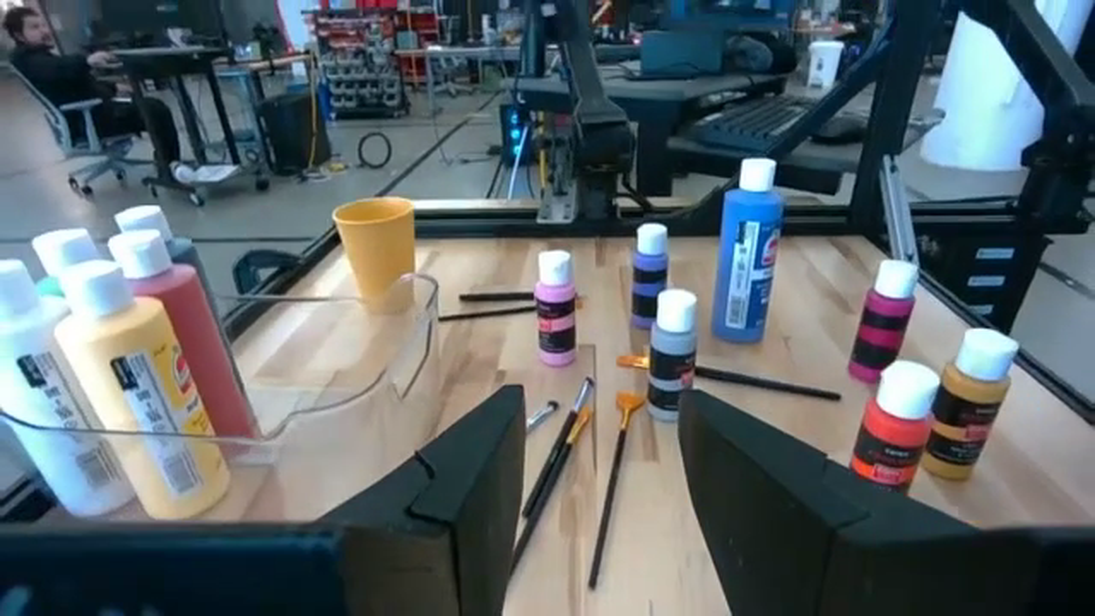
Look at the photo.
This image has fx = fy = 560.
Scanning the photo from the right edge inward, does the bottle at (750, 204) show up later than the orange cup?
no

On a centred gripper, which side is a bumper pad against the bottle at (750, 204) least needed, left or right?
left

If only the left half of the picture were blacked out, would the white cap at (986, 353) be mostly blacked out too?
no

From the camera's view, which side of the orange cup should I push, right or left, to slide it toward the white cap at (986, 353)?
left

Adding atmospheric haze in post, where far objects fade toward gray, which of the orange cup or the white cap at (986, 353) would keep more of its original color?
the white cap

